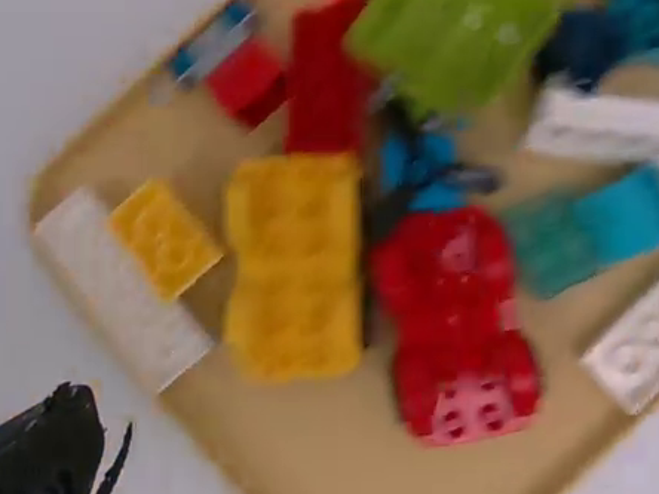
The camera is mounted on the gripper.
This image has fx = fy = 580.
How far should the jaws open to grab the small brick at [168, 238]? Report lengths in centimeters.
3.4cm
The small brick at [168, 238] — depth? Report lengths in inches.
10.3in
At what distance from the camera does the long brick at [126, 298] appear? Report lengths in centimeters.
26.9cm
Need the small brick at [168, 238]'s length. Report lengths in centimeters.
4.9cm
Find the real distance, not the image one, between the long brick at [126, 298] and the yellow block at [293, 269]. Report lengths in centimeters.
8.6cm
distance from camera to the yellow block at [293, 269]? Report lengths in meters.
0.245m
